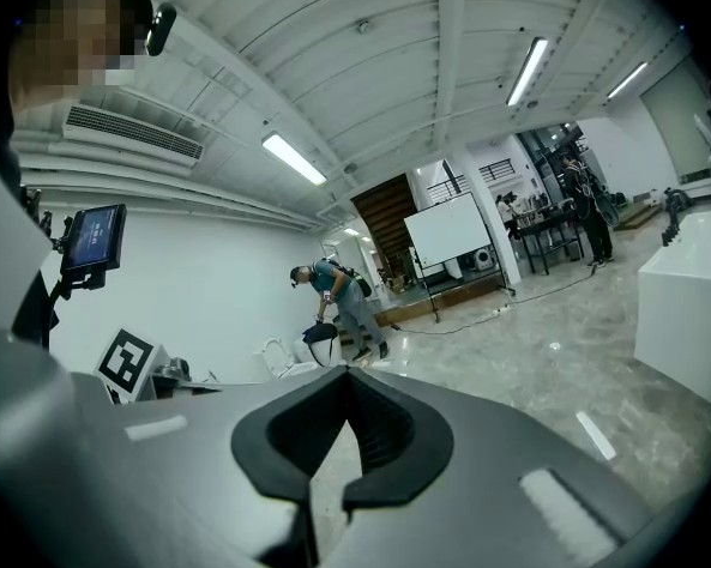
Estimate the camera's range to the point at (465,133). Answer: Roughly 2.43 m
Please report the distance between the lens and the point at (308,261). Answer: Roughly 3.94 m
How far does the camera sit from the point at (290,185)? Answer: Roughly 2.63 m
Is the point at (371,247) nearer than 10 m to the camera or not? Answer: Yes
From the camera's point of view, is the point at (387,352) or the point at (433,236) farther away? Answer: The point at (433,236)
